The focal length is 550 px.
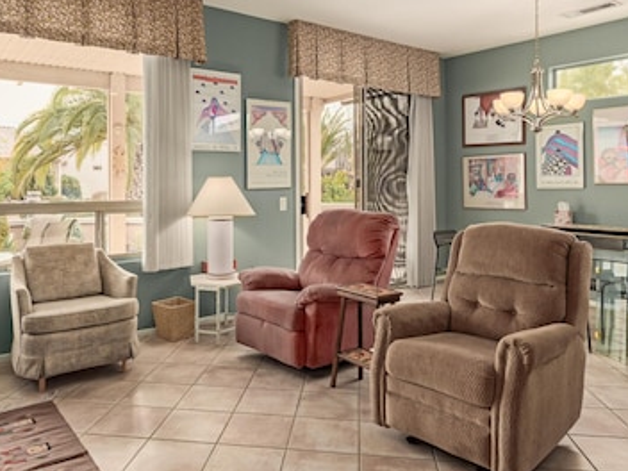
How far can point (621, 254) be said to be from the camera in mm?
4084

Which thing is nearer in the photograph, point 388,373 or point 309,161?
point 388,373

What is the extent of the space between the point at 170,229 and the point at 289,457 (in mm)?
2392

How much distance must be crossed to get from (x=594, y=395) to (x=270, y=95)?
3.45 meters

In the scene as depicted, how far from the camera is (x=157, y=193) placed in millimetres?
4353

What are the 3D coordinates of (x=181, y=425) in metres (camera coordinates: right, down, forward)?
(-0.70, 0.97, 2.92)

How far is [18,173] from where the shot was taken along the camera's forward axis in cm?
408

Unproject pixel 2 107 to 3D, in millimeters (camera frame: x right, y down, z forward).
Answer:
(-2452, -1004, 4096)

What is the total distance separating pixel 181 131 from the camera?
14.6 feet

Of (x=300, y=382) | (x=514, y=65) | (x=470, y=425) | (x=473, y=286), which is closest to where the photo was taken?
(x=470, y=425)

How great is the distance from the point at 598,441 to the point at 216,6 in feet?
13.5

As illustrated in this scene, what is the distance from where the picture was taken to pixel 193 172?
15.3 feet

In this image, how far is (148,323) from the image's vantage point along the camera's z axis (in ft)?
14.8

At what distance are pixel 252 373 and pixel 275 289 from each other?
2.11 ft

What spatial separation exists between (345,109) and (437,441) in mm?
4622

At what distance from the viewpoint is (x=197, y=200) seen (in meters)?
4.35

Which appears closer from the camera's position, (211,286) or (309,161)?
(211,286)

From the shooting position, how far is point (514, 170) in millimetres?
6236

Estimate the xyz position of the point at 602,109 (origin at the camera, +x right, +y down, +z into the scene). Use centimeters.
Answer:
(279, -124, 544)

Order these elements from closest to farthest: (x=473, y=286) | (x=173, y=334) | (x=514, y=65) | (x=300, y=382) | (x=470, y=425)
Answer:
(x=470, y=425) < (x=473, y=286) < (x=300, y=382) < (x=173, y=334) < (x=514, y=65)

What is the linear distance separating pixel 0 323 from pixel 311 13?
3590 mm

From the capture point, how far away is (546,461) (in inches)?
105

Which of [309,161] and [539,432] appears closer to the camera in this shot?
[539,432]
